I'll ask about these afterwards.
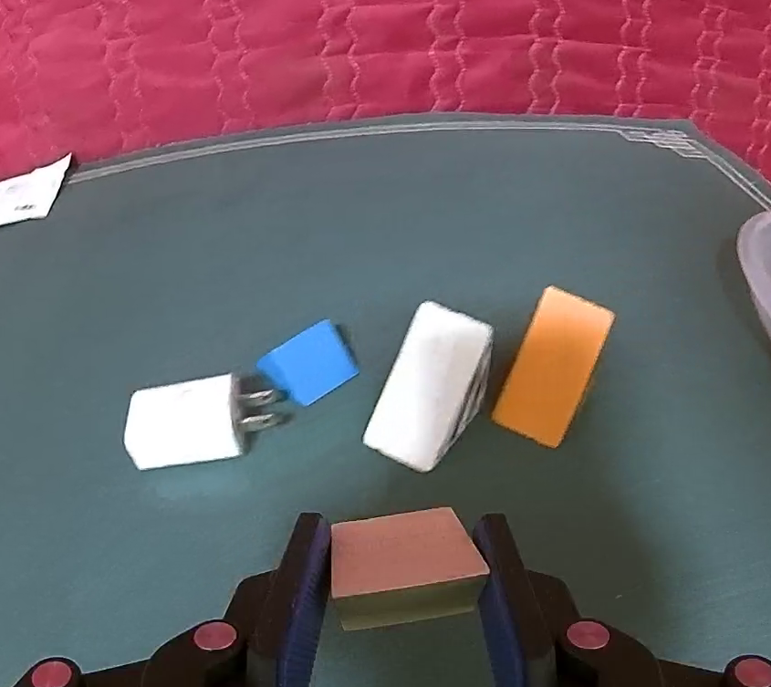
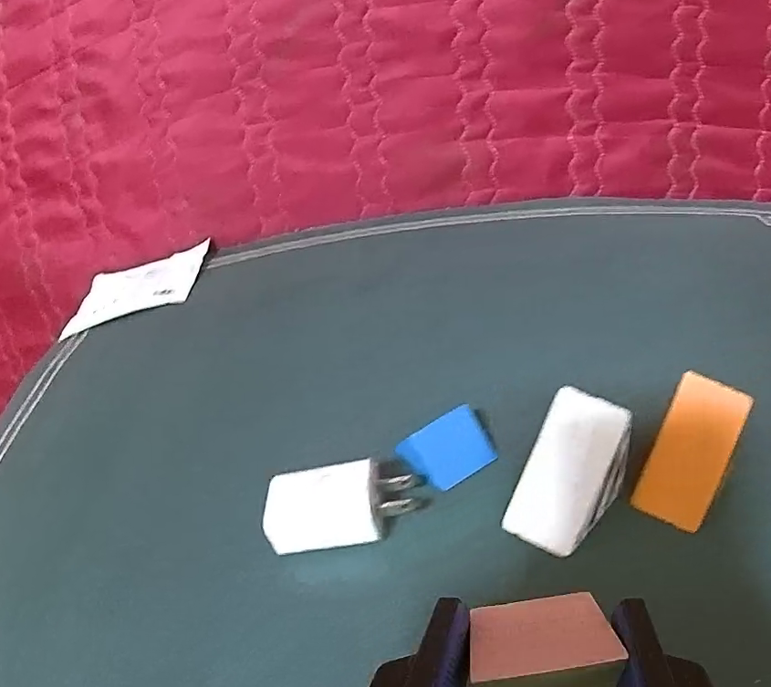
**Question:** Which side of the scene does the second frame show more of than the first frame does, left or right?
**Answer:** left

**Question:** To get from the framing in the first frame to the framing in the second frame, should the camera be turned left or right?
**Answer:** left

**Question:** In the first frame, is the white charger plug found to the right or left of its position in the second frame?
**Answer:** left

